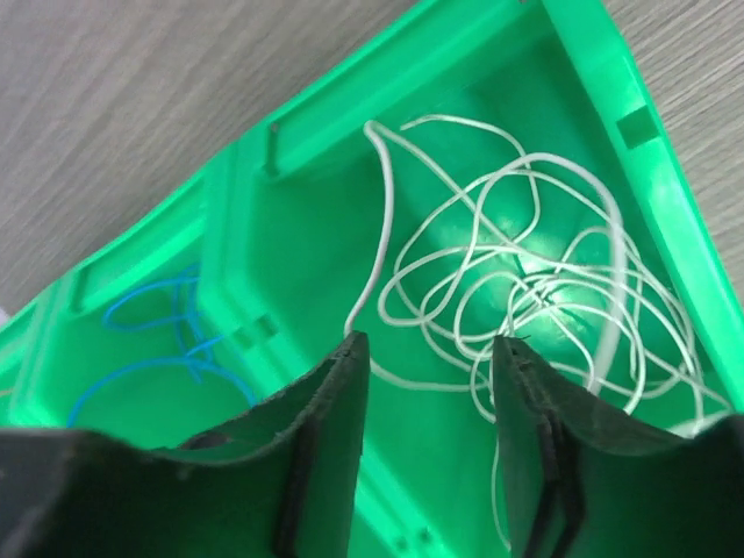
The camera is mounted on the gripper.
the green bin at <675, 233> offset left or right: 5.3 cm to the right
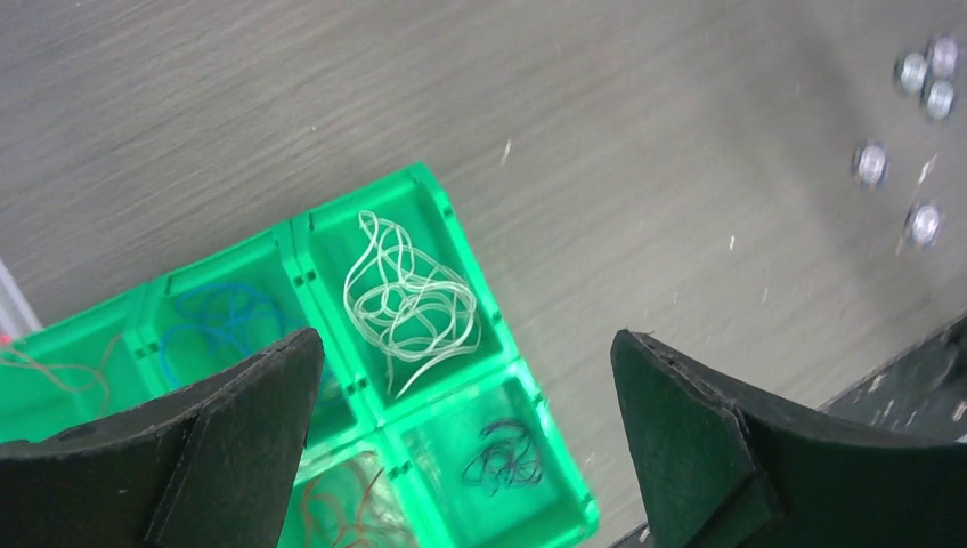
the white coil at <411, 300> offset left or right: 5.9 cm to the left
